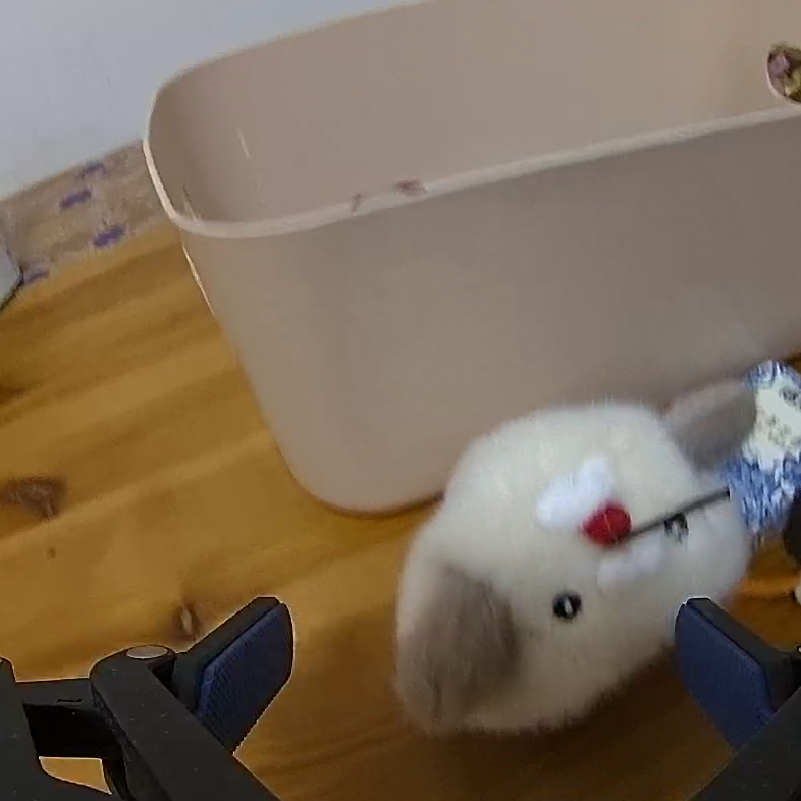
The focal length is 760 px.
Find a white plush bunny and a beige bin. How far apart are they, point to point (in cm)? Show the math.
White plush bunny: pixel (557, 559), depth ≈ 16.3 cm
Beige bin: pixel (456, 214), depth ≈ 16.9 cm
Difference across the image ≈ 8.1 cm
Depth difference = 16.9 - 16.3 = 0.6 cm
Straight-line distance = sqrt(difference across the image^2 + depth difference^2) = sqrt(8.1^2 + 0.6^2) = 8.1 cm
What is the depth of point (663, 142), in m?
0.175
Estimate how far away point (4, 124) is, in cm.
50.0
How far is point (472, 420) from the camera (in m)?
0.222
